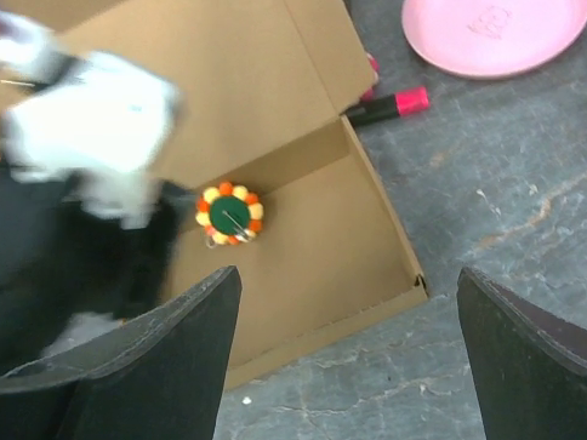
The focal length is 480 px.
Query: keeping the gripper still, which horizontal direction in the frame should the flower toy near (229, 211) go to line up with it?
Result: right
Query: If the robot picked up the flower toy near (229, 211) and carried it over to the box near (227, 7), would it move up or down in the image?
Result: up
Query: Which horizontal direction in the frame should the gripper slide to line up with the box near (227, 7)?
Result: left
